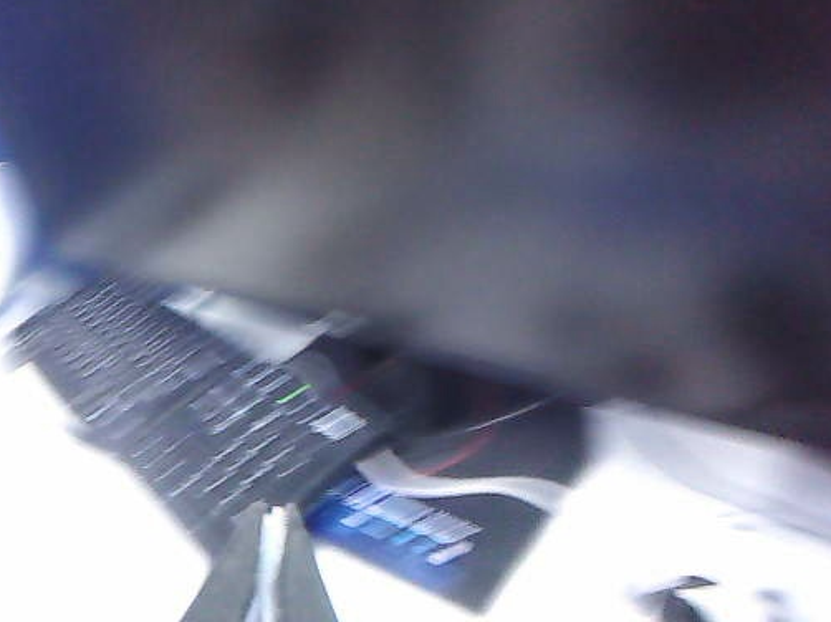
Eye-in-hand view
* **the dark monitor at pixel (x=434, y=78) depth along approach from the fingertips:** 26 centimeters
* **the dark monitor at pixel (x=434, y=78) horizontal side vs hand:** right
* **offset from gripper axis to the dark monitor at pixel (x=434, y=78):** 4 centimeters to the right, then 4 centimeters down
